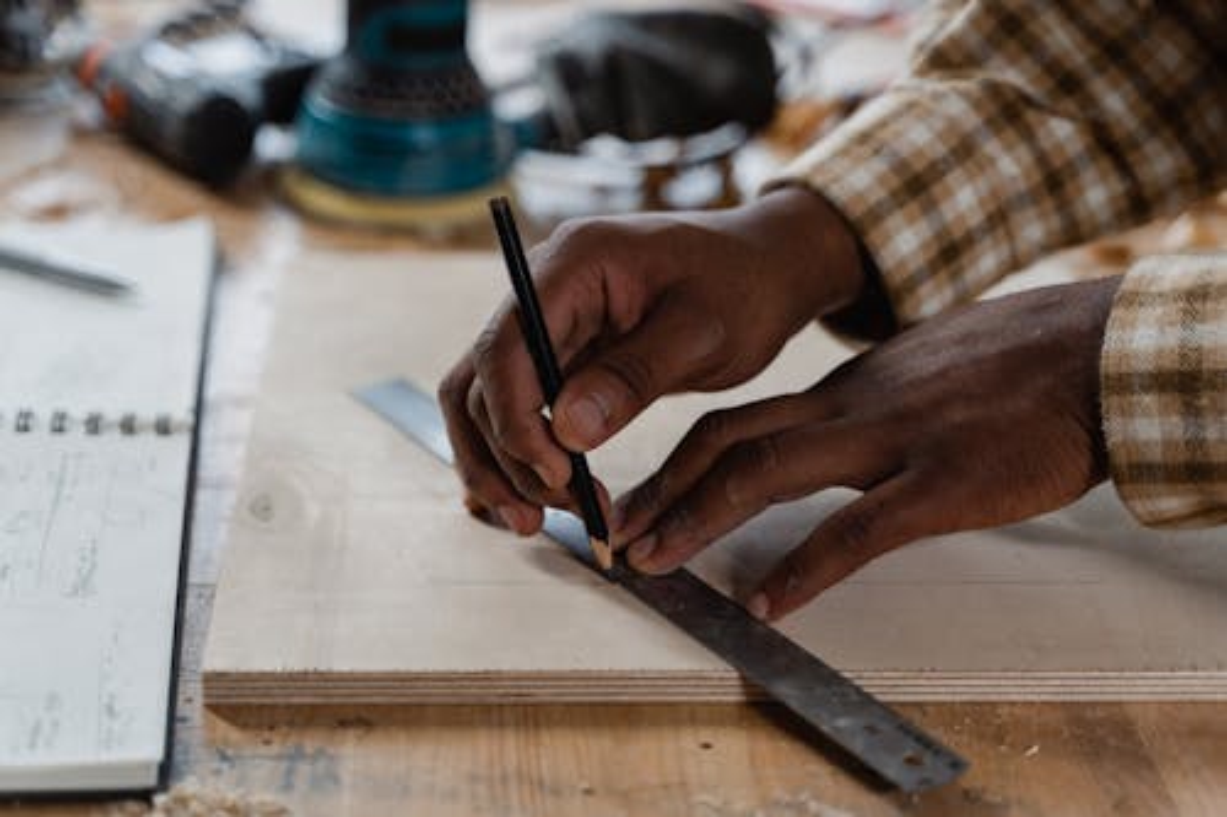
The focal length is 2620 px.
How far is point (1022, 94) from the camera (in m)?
1.149
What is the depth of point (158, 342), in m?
1.163
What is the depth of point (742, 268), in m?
1.045
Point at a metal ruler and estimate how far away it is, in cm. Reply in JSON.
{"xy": [730, 631], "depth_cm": 94.8}
